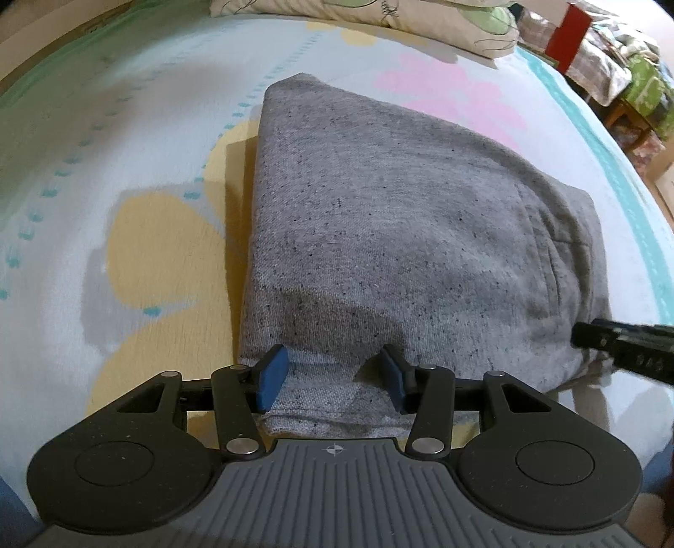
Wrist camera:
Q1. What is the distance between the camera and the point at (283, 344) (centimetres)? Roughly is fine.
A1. 13 cm, roughly.

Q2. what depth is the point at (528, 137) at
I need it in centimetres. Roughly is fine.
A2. Close to 33 cm.

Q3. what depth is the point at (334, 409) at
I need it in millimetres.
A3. Roughly 125 mm.

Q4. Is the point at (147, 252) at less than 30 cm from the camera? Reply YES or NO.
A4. YES

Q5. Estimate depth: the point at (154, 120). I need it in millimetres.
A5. The point at (154, 120) sits about 227 mm away.

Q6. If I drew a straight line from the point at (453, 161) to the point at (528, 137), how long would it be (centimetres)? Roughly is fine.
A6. approx 25 cm

